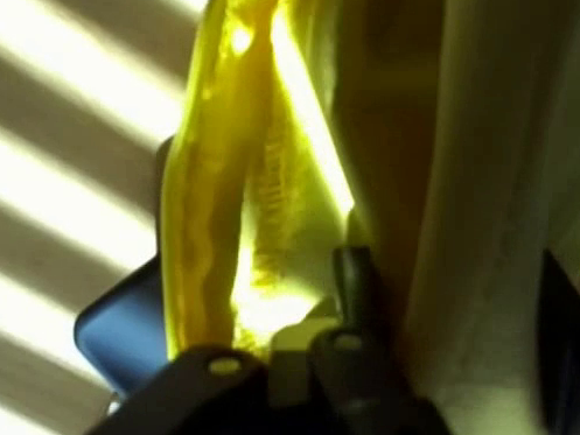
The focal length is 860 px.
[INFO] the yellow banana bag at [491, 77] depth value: 5.0 in.
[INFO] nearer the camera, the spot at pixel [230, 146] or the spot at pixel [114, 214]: The spot at pixel [230, 146].
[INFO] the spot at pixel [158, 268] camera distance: 7.0 in.
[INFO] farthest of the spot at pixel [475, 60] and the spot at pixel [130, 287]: The spot at pixel [130, 287].
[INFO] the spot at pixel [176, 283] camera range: 6.5 in.
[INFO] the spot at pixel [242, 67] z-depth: 6.1 in.
